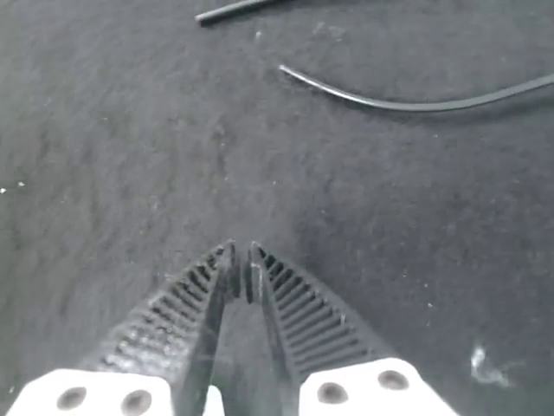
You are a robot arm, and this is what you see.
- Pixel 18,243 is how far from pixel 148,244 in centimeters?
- The vector from pixel 148,244 to pixel 18,243 has a length of 5.5 cm.
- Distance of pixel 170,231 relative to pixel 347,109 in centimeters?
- Pixel 347,109 and pixel 170,231 sit about 8.1 cm from each other.
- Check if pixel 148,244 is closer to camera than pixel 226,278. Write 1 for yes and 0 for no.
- 0
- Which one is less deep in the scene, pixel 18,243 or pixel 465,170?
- Comparing pixel 18,243 with pixel 465,170, the nearer to the camera is pixel 465,170.
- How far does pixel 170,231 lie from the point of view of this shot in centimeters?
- The z-distance from the camera to pixel 170,231 is 15.0 cm.
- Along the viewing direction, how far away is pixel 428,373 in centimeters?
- The distance between the camera and pixel 428,373 comes out to 13.4 cm.
